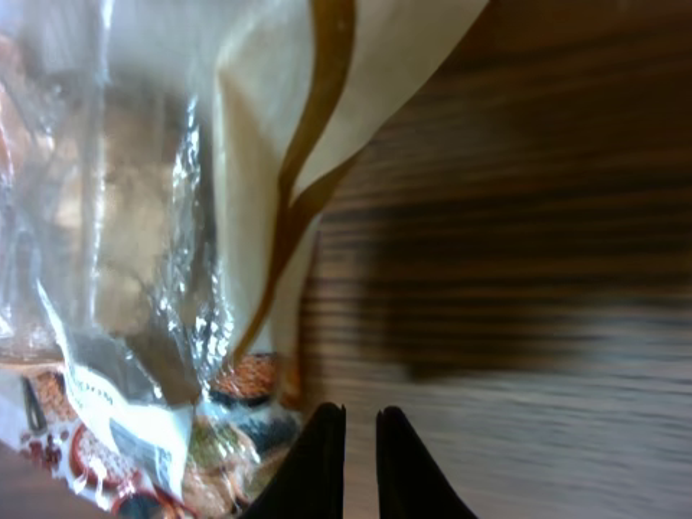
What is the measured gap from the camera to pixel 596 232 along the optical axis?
0.246ft

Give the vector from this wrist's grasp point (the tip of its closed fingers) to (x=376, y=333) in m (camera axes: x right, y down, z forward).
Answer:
(0.003, -0.018, 0.007)

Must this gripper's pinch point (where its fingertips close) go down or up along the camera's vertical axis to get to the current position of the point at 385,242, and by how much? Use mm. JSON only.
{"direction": "up", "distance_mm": 38}

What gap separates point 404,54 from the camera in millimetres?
75

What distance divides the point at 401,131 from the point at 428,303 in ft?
0.112

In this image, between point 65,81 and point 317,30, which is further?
point 65,81

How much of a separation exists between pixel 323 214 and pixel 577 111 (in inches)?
1.92

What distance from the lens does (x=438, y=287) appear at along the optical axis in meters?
0.091

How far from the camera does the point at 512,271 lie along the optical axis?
0.083 meters

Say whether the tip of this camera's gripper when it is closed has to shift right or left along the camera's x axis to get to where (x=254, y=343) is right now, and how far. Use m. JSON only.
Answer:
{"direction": "left", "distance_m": 0.025}

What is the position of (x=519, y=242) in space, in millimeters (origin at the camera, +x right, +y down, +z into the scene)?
(31, -3, 81)

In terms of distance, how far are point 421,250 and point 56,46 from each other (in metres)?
0.089

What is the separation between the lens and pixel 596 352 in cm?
8.3

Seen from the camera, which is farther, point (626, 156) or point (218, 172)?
point (218, 172)

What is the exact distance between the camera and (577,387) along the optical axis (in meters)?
0.088

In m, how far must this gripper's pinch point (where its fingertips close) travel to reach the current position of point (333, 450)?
0.020

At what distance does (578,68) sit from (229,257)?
0.076 metres

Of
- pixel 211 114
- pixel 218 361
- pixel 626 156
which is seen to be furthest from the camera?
pixel 218 361

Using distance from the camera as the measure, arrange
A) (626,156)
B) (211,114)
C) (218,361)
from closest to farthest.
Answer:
(626,156)
(211,114)
(218,361)

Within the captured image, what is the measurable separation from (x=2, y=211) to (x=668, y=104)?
0.157m

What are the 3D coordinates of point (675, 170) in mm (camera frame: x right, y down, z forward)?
(49, -13, 67)

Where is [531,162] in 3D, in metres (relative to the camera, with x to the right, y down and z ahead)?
(0.030, -0.016, 0.074)

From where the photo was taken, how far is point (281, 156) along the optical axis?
91 mm

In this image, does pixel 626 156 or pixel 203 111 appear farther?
pixel 203 111

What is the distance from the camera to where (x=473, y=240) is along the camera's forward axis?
8.4cm

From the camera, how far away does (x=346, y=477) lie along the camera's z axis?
0.126m

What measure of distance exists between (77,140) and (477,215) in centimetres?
9.2
